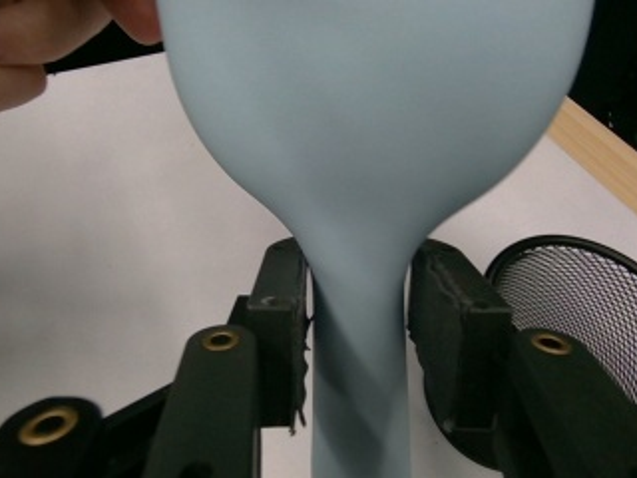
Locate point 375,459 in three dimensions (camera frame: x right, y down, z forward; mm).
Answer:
(12, 45, 89)

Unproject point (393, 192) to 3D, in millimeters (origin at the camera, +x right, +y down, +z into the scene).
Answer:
(14, -8, 79)

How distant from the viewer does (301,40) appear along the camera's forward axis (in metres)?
0.067

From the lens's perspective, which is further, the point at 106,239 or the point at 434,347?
the point at 106,239

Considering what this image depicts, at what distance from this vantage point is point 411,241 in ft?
0.284

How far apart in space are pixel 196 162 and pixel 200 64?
279 millimetres

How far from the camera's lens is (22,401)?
23.2 centimetres

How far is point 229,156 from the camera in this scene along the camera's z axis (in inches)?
3.11

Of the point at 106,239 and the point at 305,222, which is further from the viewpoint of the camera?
the point at 106,239

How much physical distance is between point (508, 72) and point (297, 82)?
3.4cm

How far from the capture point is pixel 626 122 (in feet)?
4.531

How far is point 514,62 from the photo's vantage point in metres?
0.068

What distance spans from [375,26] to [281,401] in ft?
0.203

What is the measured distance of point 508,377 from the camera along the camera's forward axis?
0.066 m

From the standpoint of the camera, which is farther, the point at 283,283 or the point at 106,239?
the point at 106,239

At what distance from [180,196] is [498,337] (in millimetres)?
287

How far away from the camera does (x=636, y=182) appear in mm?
390
